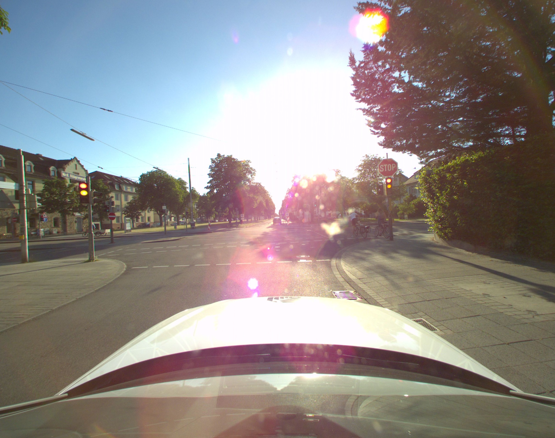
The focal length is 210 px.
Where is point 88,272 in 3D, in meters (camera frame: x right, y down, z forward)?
(-5.81, 1.62, 6.26)

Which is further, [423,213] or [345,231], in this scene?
[345,231]

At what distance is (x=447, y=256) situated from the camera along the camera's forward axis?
6.03 metres

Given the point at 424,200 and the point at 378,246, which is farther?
the point at 424,200

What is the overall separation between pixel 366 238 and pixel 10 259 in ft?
61.7

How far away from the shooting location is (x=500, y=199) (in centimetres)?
535

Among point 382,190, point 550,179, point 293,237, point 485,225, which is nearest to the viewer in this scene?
point 550,179

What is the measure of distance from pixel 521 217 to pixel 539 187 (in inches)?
30.7

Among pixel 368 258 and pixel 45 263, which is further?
pixel 45 263

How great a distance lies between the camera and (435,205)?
8.10m

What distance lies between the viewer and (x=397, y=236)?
12.0 metres

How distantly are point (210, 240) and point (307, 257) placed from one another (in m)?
8.85

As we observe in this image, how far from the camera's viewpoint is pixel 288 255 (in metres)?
8.30

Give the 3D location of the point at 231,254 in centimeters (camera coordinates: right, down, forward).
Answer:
(-213, 155, 895)

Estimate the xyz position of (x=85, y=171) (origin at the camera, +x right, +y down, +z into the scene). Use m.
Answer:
(-48.15, -11.24, 51.17)

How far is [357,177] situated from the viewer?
36869mm

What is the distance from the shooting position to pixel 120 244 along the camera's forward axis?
47.6 feet

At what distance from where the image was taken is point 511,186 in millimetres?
5030

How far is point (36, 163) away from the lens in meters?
42.4

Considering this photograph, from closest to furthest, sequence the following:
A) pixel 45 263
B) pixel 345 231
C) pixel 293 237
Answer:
pixel 45 263, pixel 293 237, pixel 345 231

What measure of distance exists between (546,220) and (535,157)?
162 cm

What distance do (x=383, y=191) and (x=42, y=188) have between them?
2604 inches

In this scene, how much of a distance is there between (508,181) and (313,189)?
91.7ft
